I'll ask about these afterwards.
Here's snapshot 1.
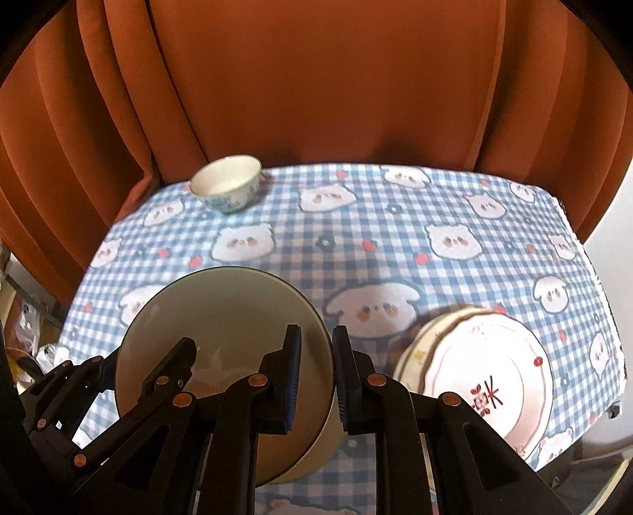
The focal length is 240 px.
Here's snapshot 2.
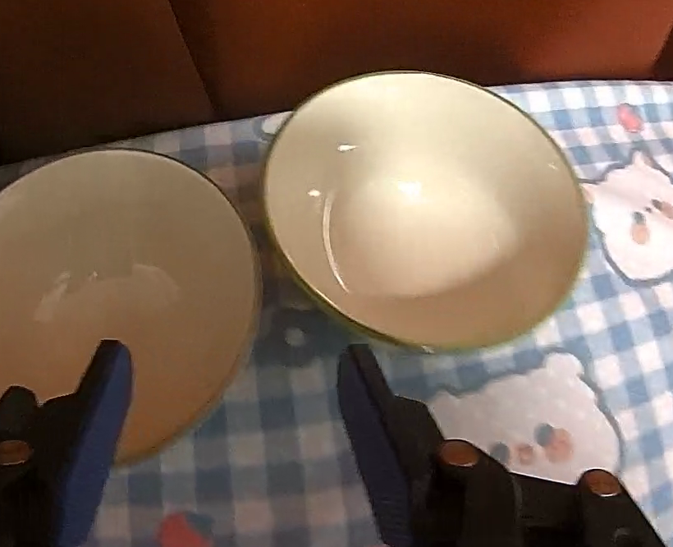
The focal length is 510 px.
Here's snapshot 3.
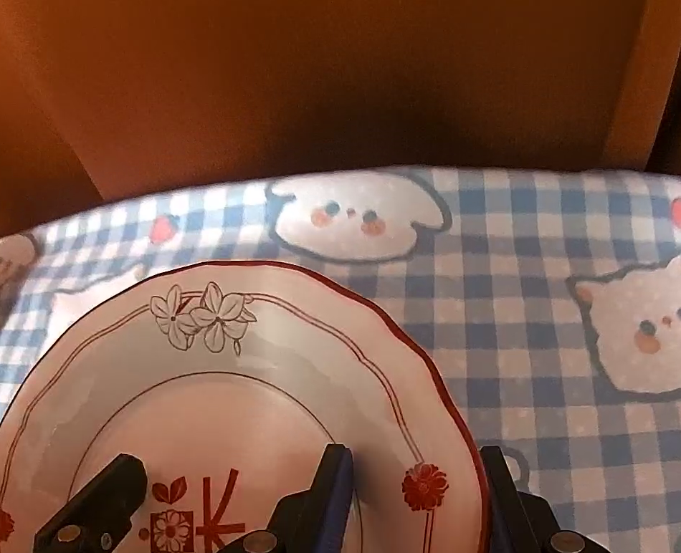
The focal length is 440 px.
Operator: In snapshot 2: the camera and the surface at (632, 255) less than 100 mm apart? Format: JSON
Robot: {"answer": false}
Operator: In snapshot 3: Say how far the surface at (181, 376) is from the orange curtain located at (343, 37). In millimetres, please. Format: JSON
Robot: {"answer_mm": 183}
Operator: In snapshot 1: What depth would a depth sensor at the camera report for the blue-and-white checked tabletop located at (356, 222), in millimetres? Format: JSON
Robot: {"answer_mm": 379}
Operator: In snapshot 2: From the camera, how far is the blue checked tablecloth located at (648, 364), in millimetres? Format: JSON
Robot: {"answer_mm": 226}
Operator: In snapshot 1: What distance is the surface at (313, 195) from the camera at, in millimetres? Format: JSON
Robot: {"answer_mm": 423}
